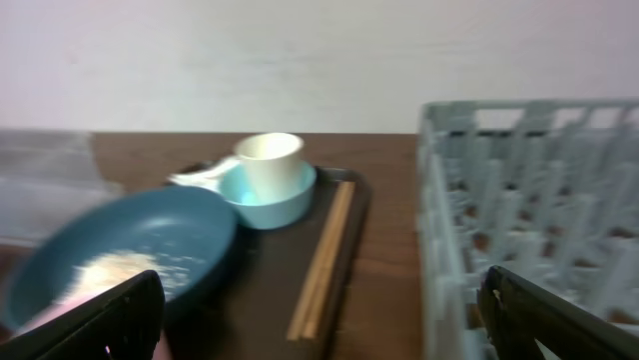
To reach the horizontal middle of the picture, the blue dish at <174, 221> must slide right.
From the camera's view, relative to the white cup, the blue dish at <174, 221> is on the left.
The displacement taking the white cup at <274, 169> to the light-blue dish at <263, 216>, expressed in the camera's left/right, up/down and forward/back, is 0.5 inches left, 2.1 inches down and 0.3 inches forward.
